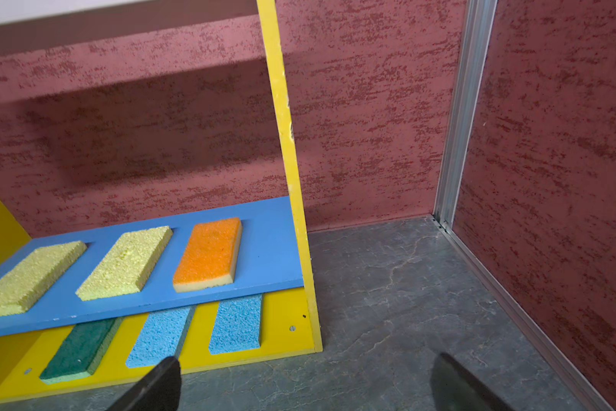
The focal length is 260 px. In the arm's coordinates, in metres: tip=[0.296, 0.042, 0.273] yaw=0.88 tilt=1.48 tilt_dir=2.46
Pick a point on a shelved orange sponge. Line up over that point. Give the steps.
Shelved orange sponge: pixel (208, 263)
Spot straight below the gripper: below the picture
Offset right in the picture ~ -0.125 m
Offset up in the picture ~ 0.191 m
Picture right, in the arm's axes = (cos(yaw), sin(yaw)) = (cos(0.88), sin(0.88)) = (0.637, 0.771)
Picture up, in the arm's axes = (-sin(yaw), cos(yaw)) = (-0.771, 0.637)
Move = offset right * picture right + offset up * picture up = -0.125 * (0.637, 0.771) + 0.191 * (-0.771, 0.637) = (-0.227, 0.025) m
New position = tip + move = (0.296, 0.042) + (-0.227, 0.025) = (0.069, 0.067) m
Distance to move = sqrt((-0.227)**2 + 0.025**2) = 0.228 m
Already lined up (within 0.02 m)? 0.228 >= 0.02, so no
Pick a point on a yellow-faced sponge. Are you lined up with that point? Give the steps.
Yellow-faced sponge: pixel (118, 277)
Spot straight below the gripper: below the picture
Offset right in the picture ~ -0.244 m
Offset up in the picture ~ 0.191 m
Picture right, in the arm's axes = (cos(yaw), sin(yaw)) = (cos(0.88), sin(0.88)) = (0.637, 0.771)
Picture up, in the arm's axes = (-sin(yaw), cos(yaw)) = (-0.771, 0.637)
Move = offset right * picture right + offset up * picture up = -0.244 * (0.637, 0.771) + 0.191 * (-0.771, 0.637) = (-0.303, -0.066) m
New position = tip + move = (0.296, 0.042) + (-0.303, -0.066) = (-0.007, -0.024) m
Distance to move = sqrt((-0.303)**2 + (-0.066)**2) = 0.310 m
Lined up (within 0.02 m)? 0.310 >= 0.02, so no
